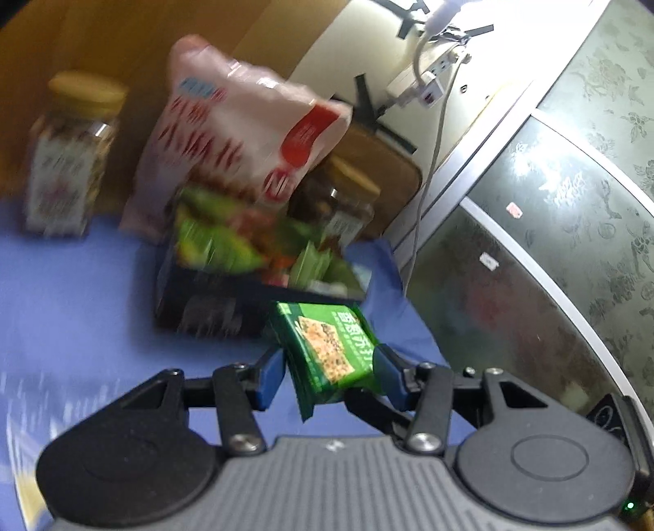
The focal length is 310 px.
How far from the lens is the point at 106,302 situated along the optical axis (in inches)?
8.41

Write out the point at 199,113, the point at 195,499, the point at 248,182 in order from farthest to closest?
the point at 248,182 > the point at 199,113 > the point at 195,499

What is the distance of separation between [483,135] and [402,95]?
278mm

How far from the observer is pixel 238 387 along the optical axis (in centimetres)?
8.5

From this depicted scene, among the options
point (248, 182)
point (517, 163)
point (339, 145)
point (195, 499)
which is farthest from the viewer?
point (517, 163)

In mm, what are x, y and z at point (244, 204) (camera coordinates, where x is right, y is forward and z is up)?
(-103, 330, 87)

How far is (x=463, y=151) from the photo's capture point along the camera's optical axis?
1.913 feet

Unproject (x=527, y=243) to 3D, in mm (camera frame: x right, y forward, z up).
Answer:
(375, 504, 73)

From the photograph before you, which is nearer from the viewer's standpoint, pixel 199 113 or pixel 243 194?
pixel 199 113

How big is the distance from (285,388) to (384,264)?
403 mm

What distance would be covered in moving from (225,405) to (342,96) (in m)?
0.44

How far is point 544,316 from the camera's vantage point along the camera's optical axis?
47.4cm

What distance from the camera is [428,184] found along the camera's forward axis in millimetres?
624

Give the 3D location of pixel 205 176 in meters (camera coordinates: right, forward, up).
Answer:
(-0.138, 0.292, 0.111)

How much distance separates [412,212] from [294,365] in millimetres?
582

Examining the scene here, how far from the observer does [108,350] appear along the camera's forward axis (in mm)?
183

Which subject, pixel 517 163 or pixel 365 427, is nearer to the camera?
pixel 365 427

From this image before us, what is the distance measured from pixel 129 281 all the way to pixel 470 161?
0.65 m

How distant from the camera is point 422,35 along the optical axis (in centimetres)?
27.9

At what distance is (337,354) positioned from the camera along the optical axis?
152 mm

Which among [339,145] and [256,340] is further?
[339,145]

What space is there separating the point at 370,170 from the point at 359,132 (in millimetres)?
83

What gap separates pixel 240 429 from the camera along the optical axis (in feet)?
0.22
